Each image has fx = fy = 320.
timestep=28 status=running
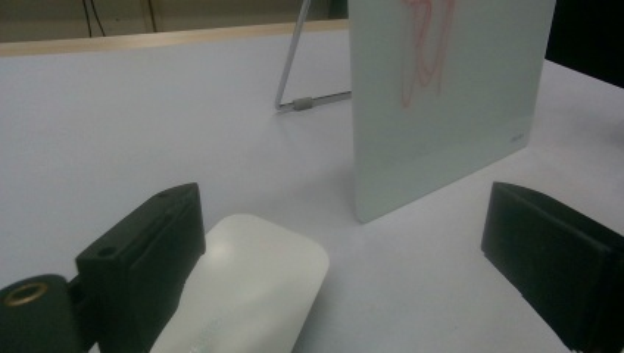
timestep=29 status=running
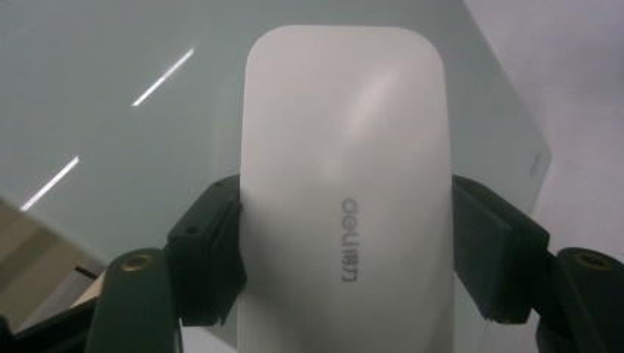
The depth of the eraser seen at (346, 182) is 0.086 m.
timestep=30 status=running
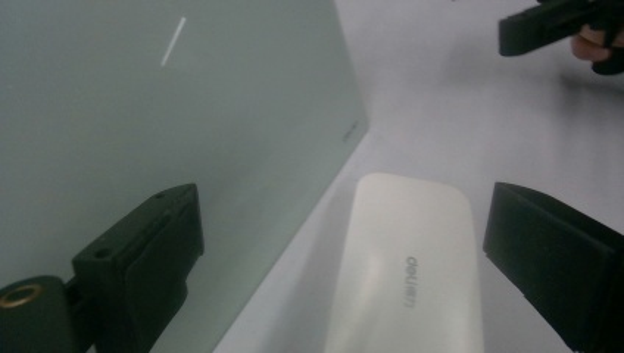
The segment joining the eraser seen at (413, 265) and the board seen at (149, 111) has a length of 0.129 m.
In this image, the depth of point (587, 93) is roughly 0.268 m.
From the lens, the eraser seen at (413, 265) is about 0.151 m away.
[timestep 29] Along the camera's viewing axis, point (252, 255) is 0.086 m out.
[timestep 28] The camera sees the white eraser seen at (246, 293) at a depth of 0.139 m.
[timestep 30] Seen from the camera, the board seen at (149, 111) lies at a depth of 0.109 m.
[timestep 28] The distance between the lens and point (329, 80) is 0.369 m.
